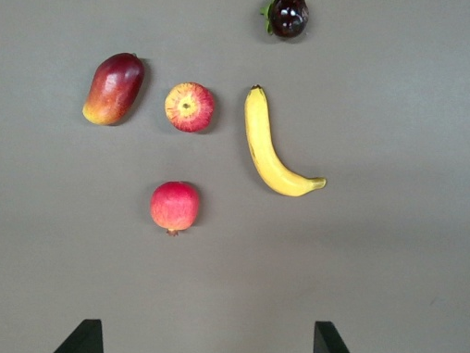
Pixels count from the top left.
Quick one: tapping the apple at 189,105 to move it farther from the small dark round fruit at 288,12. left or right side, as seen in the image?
Right.
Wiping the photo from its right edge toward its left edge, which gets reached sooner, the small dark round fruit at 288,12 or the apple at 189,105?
The small dark round fruit.
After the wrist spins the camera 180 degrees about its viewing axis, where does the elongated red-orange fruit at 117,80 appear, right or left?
Right.
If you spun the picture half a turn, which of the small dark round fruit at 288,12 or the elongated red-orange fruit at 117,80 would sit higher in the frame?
The elongated red-orange fruit.
